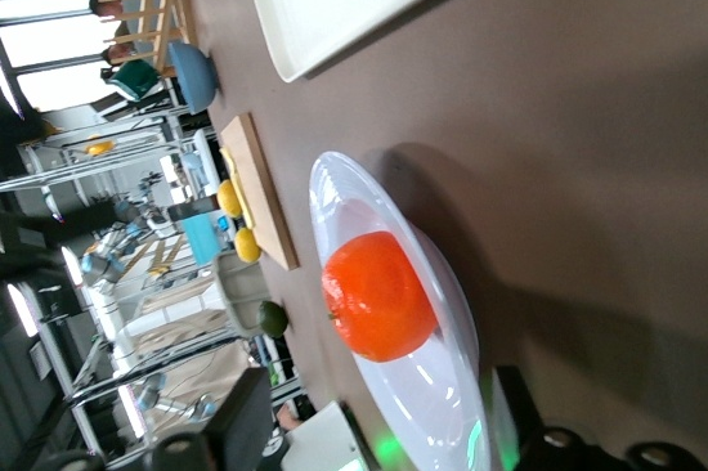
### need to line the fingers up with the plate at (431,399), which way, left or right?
right

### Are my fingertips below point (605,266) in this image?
yes

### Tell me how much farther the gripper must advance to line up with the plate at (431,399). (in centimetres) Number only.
14.9

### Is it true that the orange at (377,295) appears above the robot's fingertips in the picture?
yes

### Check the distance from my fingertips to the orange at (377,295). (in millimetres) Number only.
104

